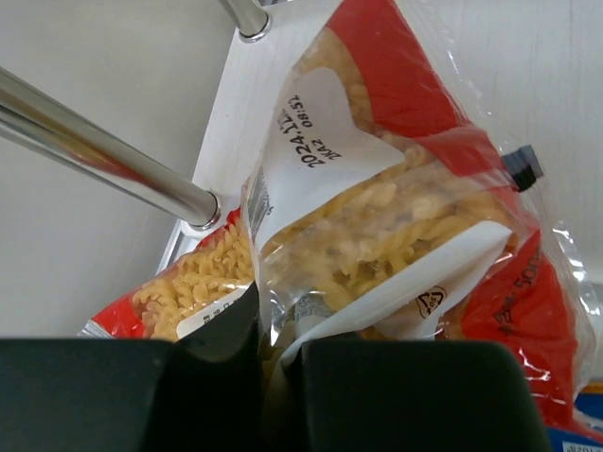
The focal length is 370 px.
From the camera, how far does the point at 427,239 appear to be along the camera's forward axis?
0.264 feet

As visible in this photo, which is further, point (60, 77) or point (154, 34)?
point (154, 34)

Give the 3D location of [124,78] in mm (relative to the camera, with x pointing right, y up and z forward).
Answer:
(-157, 131, 328)

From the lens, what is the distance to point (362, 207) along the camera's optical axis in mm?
86

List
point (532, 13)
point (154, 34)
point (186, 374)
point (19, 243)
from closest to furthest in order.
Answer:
point (186, 374)
point (532, 13)
point (19, 243)
point (154, 34)

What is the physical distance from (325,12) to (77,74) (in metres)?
0.20

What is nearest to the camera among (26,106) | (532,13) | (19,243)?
(26,106)

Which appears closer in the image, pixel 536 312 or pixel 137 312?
pixel 536 312

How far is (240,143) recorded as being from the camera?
0.903 feet

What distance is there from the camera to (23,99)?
0.483 ft

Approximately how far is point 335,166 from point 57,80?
0.29 m

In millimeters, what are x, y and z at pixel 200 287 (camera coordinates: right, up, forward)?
(-44, -27, 160)

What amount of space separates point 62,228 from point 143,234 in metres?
0.08

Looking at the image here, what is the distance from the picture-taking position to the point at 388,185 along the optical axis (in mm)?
88

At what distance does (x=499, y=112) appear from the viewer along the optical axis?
0.21m

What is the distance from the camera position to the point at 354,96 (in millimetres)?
108

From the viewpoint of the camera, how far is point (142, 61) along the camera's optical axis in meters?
0.34

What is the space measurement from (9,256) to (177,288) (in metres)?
0.20

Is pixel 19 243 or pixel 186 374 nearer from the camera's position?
pixel 186 374

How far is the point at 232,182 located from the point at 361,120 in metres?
0.17

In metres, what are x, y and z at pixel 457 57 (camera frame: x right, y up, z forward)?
(0.096, 0.103, 0.227)

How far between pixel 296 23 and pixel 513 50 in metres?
0.16

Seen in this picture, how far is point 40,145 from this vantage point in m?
0.16
